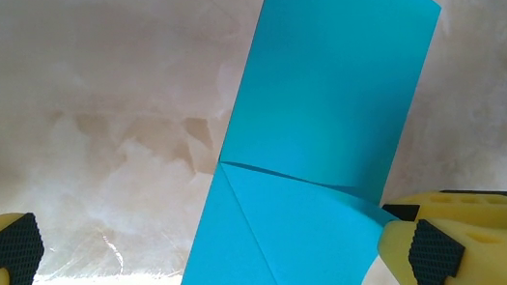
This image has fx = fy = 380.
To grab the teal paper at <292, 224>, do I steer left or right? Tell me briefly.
Right for the teal paper at <292, 224>.
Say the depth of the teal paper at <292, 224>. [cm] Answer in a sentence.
It's about 16.7cm away.
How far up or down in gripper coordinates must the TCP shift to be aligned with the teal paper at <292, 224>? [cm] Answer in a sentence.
Move the gripper 5.2cm down.
